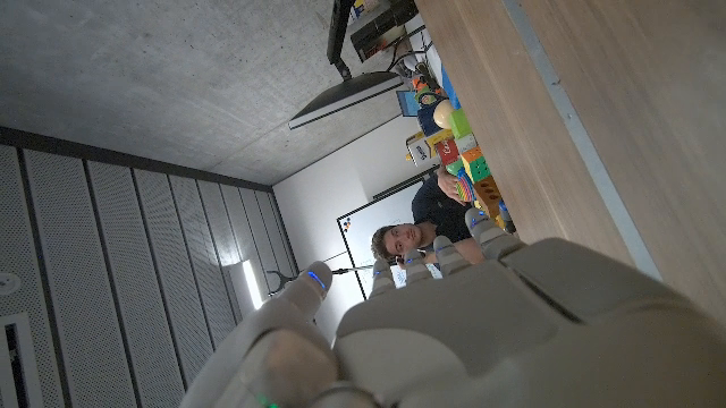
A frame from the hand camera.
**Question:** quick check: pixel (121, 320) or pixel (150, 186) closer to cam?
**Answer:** Pixel (121, 320).

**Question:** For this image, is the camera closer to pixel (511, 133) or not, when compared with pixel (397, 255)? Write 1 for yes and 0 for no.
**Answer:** 1

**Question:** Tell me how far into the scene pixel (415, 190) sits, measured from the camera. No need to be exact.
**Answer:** 2.0 m.

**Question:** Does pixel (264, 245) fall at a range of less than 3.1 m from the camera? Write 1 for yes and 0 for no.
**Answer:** 1

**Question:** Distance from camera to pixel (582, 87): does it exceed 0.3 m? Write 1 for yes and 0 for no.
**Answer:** 0

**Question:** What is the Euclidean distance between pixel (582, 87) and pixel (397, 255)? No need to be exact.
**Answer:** 1.1 m.

